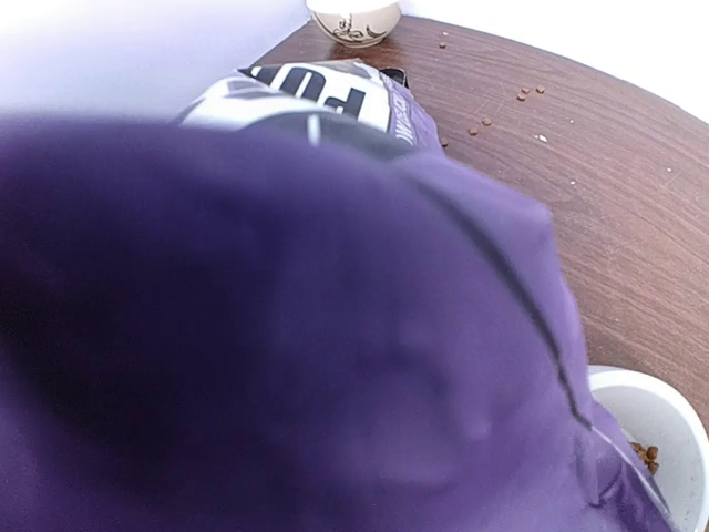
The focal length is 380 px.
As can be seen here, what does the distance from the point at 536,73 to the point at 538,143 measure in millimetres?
122

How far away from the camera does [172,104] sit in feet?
1.383

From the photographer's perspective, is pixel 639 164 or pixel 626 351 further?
pixel 639 164

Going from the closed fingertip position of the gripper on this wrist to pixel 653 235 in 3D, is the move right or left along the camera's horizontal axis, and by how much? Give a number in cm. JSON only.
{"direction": "right", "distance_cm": 24.0}

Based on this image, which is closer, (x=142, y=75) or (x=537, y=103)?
(x=537, y=103)

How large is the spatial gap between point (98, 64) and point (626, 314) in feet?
1.806

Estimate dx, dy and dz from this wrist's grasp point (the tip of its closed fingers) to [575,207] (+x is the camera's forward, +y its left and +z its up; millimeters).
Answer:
(173, -171, 99)

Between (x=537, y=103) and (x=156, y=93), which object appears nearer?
(x=537, y=103)

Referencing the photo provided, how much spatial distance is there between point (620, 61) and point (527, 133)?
8.75 inches

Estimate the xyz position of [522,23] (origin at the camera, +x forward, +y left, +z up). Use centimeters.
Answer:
(39.0, -21.2, 31.2)

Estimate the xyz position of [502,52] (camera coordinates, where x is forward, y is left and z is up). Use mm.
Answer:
(379, -171, 252)

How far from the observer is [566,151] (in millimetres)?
294

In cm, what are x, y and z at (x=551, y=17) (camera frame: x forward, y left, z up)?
(35.9, -24.1, 30.9)

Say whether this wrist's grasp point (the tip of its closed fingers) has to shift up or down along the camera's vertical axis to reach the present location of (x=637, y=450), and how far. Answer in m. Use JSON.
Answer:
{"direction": "down", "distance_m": 0.057}

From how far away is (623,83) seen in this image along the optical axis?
1.104 feet

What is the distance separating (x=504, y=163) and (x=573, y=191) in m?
0.063

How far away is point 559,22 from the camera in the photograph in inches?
14.08

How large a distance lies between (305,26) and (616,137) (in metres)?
0.432

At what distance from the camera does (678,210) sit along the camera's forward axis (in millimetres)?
250

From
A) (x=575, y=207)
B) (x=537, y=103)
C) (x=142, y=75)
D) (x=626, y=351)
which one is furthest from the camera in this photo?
(x=142, y=75)

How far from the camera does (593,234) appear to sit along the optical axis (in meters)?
0.252

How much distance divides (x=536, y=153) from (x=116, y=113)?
17.89 inches

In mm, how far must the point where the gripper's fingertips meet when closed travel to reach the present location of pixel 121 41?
467

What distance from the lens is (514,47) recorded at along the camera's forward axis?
384 mm

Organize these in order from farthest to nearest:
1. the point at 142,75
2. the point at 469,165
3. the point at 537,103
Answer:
the point at 142,75, the point at 537,103, the point at 469,165

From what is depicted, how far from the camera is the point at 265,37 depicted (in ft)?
1.621

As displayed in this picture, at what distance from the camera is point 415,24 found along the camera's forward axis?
1.408 feet
